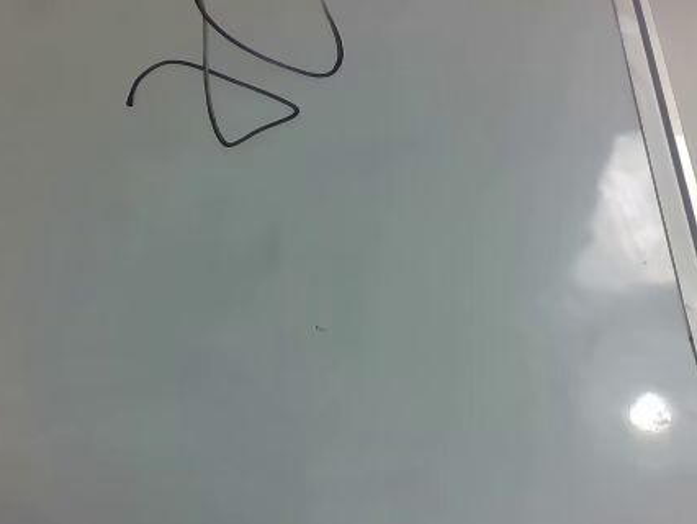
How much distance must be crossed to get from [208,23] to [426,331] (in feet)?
0.650

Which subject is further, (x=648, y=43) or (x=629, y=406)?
(x=648, y=43)

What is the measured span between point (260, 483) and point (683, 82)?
28.3 cm

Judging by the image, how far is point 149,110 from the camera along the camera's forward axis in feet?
1.524

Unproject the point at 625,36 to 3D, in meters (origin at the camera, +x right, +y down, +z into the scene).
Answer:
(0.136, -0.110, 0.501)

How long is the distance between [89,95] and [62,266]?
0.094 m

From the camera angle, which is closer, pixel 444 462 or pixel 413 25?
pixel 444 462

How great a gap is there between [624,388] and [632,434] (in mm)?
20

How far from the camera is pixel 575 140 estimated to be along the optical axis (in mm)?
466

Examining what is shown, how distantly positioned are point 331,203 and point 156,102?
3.93 inches

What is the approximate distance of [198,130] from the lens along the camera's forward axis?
1.510 feet

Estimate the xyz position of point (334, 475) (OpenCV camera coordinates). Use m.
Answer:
(-0.005, 0.082, 0.375)

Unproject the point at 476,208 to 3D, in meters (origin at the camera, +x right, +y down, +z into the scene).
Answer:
(0.057, -0.024, 0.445)

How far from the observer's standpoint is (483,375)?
0.401 metres

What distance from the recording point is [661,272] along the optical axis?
0.430m

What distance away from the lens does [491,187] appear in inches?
17.76

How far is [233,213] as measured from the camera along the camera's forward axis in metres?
0.438

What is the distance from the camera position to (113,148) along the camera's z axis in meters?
0.452

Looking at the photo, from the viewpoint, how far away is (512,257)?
43.2 centimetres

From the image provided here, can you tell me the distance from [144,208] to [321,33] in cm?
13.1

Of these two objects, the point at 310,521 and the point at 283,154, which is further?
the point at 283,154
